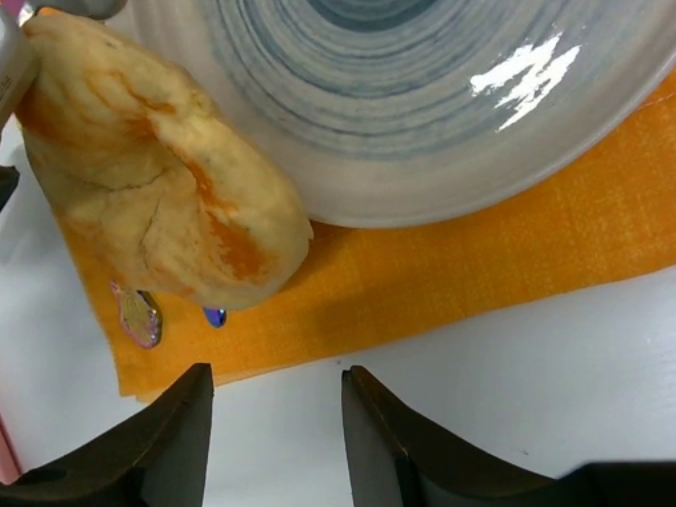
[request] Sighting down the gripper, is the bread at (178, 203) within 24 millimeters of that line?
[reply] No
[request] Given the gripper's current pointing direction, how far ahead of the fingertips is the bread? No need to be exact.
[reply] About 52 millimeters.
